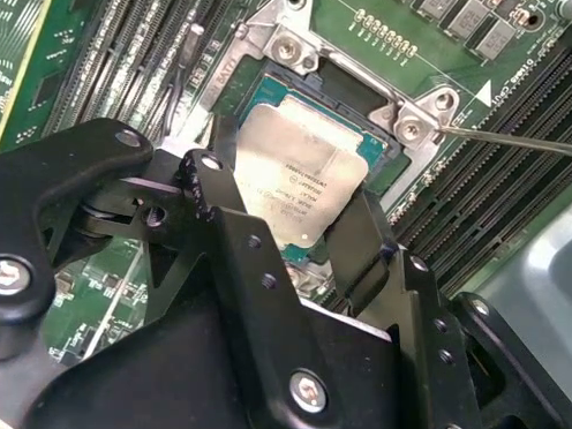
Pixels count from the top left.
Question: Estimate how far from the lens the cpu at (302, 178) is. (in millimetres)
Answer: 143 mm

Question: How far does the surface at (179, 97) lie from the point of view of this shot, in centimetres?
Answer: 14.3 cm

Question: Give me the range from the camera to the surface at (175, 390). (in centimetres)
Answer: 6.1 cm

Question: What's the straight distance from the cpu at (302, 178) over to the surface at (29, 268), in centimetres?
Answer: 9.3 cm

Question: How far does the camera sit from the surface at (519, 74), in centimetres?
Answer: 14.2 cm

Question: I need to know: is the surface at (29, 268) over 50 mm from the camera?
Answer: yes

